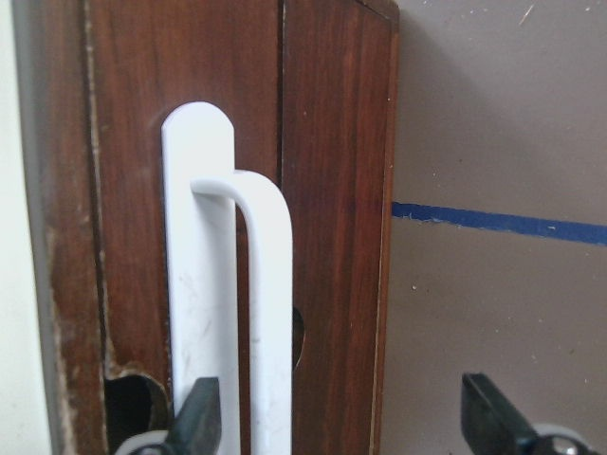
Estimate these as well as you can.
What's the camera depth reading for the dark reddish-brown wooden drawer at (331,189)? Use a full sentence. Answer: The camera is separated from the dark reddish-brown wooden drawer at (331,189) by 21.6 centimeters.
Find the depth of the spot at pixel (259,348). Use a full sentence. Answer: From the look of it, the spot at pixel (259,348) is 13.1 centimeters from the camera.
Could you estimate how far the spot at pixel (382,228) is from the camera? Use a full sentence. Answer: From the lens, the spot at pixel (382,228) is about 26.7 centimeters away.
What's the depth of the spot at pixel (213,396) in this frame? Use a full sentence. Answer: The camera is separated from the spot at pixel (213,396) by 13.9 centimeters.
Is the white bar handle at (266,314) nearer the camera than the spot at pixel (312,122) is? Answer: yes
